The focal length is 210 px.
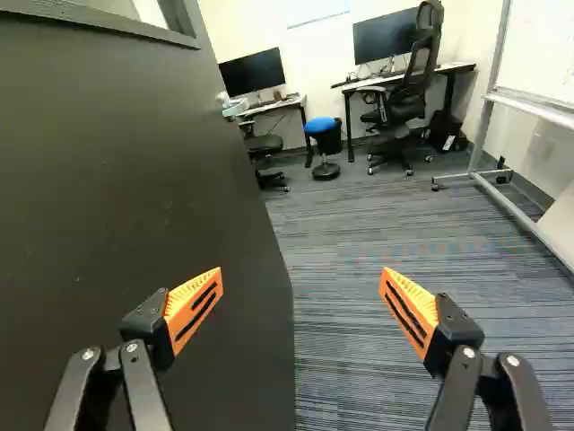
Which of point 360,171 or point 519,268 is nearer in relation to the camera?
point 519,268

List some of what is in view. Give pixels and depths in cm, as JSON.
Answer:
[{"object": "blue-topped stool", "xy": [323, 133], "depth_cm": 210.2}]

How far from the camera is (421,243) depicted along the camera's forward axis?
134.3 centimetres

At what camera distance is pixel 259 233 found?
74.0 centimetres

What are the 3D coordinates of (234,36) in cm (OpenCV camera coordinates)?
(-69.2, -216.5, 243.3)

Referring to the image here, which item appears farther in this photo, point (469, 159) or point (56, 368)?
point (469, 159)

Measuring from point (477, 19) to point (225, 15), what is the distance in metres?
2.488

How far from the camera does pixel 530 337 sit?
834 millimetres

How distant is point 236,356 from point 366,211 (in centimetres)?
152.3

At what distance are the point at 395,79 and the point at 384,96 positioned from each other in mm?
507

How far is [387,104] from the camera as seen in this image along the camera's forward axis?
70.16 inches

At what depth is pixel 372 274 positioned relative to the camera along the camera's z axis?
1238mm

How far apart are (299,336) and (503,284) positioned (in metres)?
1.037

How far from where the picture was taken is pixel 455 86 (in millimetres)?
2316

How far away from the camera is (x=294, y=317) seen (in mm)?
1127

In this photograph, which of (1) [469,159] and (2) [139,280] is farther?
(1) [469,159]

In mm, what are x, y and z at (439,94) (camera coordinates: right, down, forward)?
(1667, -1493, 2430)

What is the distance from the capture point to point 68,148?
17.2cm
